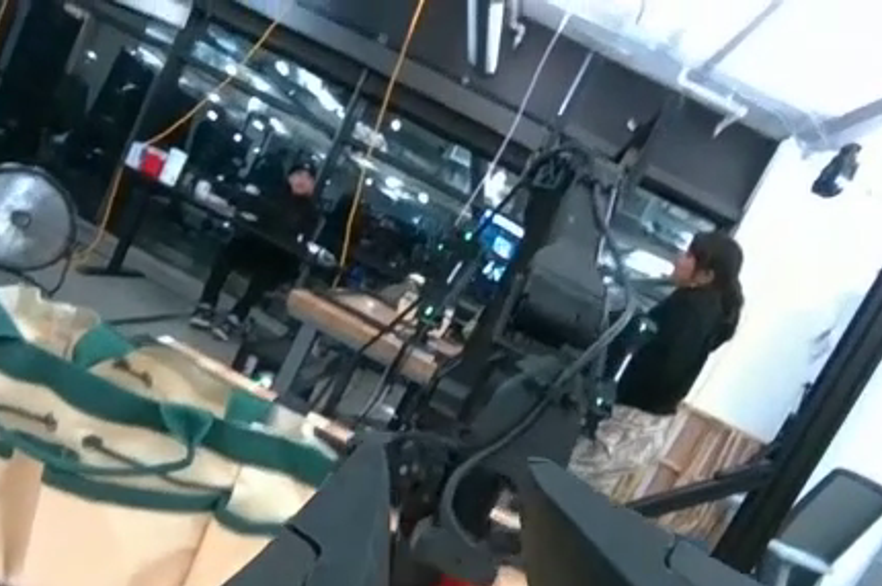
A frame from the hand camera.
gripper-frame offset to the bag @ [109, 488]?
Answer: Left: 0.155 meters, down: 0.101 meters, forward: 0.177 meters
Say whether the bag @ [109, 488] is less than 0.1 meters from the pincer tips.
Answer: No
